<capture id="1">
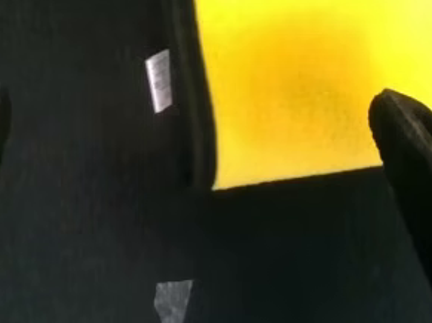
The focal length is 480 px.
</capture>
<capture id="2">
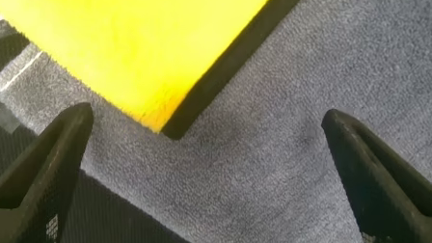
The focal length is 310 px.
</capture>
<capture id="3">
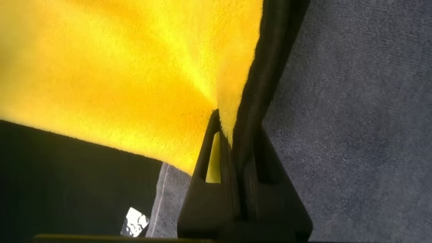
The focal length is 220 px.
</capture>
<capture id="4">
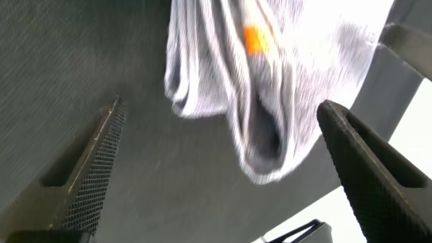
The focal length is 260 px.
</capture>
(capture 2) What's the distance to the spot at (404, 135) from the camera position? 176 mm
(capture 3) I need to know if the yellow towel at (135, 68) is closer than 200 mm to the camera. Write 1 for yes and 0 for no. 1
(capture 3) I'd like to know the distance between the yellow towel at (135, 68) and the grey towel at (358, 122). 159 mm
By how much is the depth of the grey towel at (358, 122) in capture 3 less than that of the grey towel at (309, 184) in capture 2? 28 mm
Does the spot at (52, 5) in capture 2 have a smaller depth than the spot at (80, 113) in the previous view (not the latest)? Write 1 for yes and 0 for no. 1
